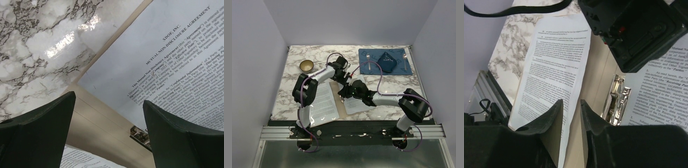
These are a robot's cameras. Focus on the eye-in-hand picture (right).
(1) Quick one: lateral offset from the jaws to the metal clip at <616, 101>? Reply in plain English.
Solution: Roughly 0.067 meters to the right.
(2) How far forward, along the gripper's axis, is the metal clip at <616, 101> from the tips of the jaws? Reply in plain English.
Solution: About 0.034 meters, forward only.
